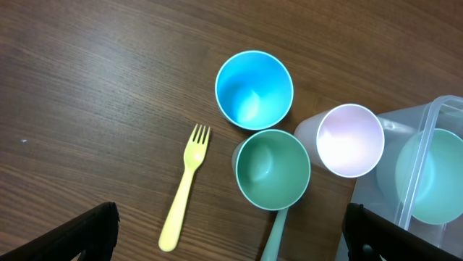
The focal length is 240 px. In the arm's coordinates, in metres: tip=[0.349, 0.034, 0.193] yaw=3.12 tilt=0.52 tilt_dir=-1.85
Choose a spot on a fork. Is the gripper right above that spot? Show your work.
Fork: pixel (197, 145)
Where the gripper would land: (207, 164)
Offset right in the picture ≈ -0.014 m
Offset up in the picture ≈ 0.024 m
Picture right, in the arm's axes = (cos(yaw), sin(yaw)) = (cos(3.12), sin(3.12)) = (-1.000, 0.022)
Picture up, in the arm's axes = (-sin(yaw), cos(yaw)) = (-0.022, -1.000)
Move = offset right × picture right + offset up × picture up = -0.014 × (-1.000, 0.022) + 0.024 × (-0.022, -1.000) = (0.013, -0.024) m
Target = tip + move = (0.349, 0.034) + (0.013, -0.024) = (0.362, 0.010) m
Distance to move = √(0.013² + (-0.024)²) = 0.027 m
Lined up (within 0.02 m)? 0.027 ≥ 0.02, so no
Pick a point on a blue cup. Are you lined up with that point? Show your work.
Blue cup: pixel (255, 90)
Where the gripper would land: (207, 164)
Offset right in the picture ≈ 0.060 m
Offset up in the picture ≈ 0.094 m
Picture right, in the arm's axes = (cos(yaw), sin(yaw)) = (cos(3.12), sin(3.12)) = (-1.000, 0.022)
Picture up, in the arm's axes = (-sin(yaw), cos(yaw)) = (-0.022, -1.000)
Move = offset right × picture right + offset up × picture up = 0.060 × (-1.000, 0.022) + 0.094 × (-0.022, -1.000) = (-0.062, -0.093) m
Target = tip + move = (0.349, 0.034) + (-0.062, -0.093) = (0.287, -0.059) m
Distance to move = √((-0.062)² + (-0.093)²) = 0.112 m
Lined up (within 0.02 m)? 0.112 ≥ 0.02, so no
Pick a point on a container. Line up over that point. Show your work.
Container: pixel (410, 124)
Where the gripper would land: (207, 164)
Offset right in the picture ≈ 0.223 m
Offset up in the picture ≈ 0.049 m
Picture right, in the arm's axes = (cos(yaw), sin(yaw)) = (cos(3.12), sin(3.12)) = (-1.000, 0.022)
Picture up, in the arm's axes = (-sin(yaw), cos(yaw)) = (-0.022, -1.000)
Move = offset right × picture right + offset up × picture up = 0.223 × (-1.000, 0.022) + 0.049 × (-0.022, -1.000) = (-0.224, -0.044) m
Target = tip + move = (0.349, 0.034) + (-0.224, -0.044) = (0.125, -0.010) m
Distance to move = √((-0.224)² + (-0.044)²) = 0.228 m
Lined up to begin with (within 0.02 m)? 0.228 ≥ 0.02, so no
